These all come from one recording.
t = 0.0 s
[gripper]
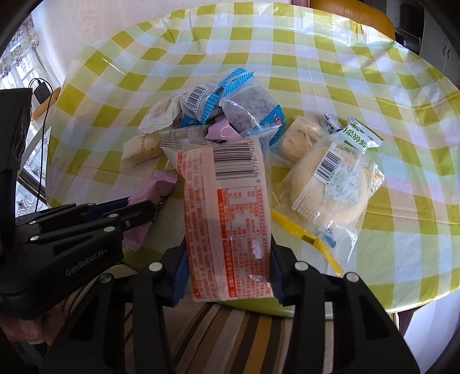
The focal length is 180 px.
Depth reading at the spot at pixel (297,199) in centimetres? 12.0
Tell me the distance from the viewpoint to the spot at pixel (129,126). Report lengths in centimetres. 25.9
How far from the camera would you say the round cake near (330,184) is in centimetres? 11.8
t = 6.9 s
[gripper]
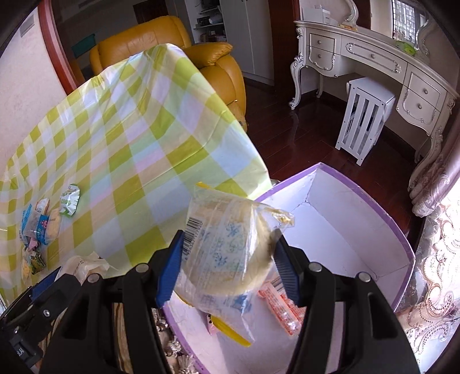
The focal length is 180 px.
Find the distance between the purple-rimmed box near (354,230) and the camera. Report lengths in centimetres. 25.6
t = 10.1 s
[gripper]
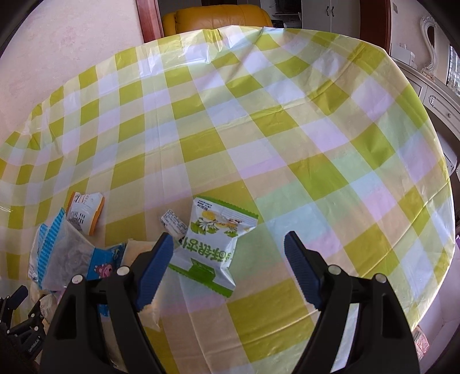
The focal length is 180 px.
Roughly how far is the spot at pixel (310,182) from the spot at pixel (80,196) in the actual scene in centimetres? 28.2
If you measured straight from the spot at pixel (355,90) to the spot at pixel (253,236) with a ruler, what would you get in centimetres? 26.9
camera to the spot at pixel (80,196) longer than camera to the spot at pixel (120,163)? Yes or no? no
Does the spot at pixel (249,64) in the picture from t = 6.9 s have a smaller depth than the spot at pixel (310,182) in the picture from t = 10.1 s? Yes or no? no
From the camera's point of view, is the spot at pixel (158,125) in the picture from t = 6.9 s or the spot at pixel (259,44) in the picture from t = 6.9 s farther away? spot at pixel (259,44) in the picture from t = 6.9 s
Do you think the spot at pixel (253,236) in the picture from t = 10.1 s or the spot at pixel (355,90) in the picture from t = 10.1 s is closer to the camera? spot at pixel (253,236) in the picture from t = 10.1 s
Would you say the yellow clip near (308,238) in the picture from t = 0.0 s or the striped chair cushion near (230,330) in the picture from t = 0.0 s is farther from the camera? yellow clip
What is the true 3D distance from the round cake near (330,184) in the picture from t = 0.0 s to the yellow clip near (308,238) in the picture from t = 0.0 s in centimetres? 4.6
